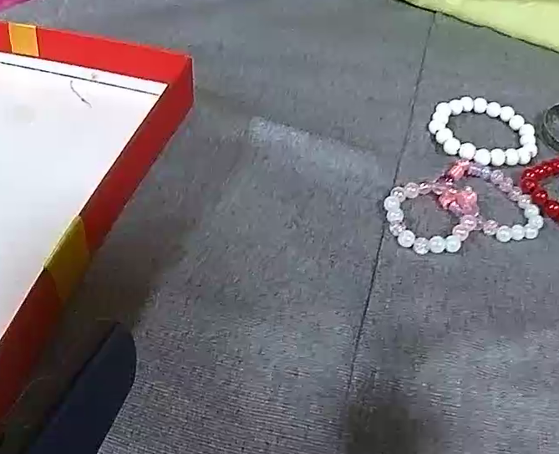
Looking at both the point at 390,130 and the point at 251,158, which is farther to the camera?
the point at 390,130

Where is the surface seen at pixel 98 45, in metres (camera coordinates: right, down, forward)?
(-0.104, -0.098, 0.263)

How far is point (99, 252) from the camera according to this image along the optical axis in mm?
210

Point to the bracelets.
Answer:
(522,153)

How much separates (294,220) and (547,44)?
0.304 m

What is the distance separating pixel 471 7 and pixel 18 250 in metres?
0.384

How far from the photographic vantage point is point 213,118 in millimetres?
274

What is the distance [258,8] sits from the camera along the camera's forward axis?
36.4 centimetres

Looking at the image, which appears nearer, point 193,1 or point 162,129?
point 162,129

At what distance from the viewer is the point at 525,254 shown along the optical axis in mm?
225

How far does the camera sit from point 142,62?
0.857ft

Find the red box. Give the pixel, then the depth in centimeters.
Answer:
(115, 181), 20.5 centimeters

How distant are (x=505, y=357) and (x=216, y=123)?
7.30 inches

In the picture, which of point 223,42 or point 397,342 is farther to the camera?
point 223,42

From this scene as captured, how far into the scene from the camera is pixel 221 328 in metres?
0.193

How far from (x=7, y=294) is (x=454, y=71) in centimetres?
30.5

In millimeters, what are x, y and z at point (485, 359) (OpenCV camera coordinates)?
(80, 54, 187)

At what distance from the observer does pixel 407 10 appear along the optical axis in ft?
1.287

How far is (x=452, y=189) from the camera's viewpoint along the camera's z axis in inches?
9.84
